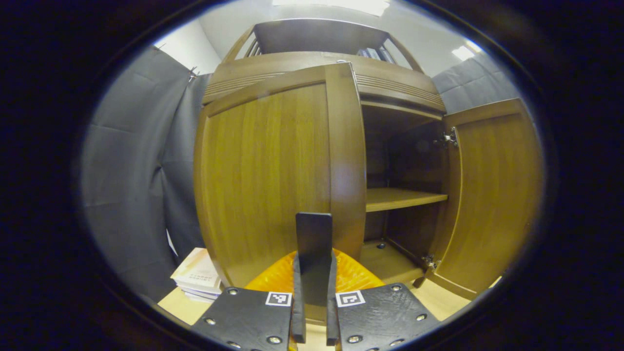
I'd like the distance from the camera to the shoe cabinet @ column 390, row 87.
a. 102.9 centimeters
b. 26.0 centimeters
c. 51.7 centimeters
b

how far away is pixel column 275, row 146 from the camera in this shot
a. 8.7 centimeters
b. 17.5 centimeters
b

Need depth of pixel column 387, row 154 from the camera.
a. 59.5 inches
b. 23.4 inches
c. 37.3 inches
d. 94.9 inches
b

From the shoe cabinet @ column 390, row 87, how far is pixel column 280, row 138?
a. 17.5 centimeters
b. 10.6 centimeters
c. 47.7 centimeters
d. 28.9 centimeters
d

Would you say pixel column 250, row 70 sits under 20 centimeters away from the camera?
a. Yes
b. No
b

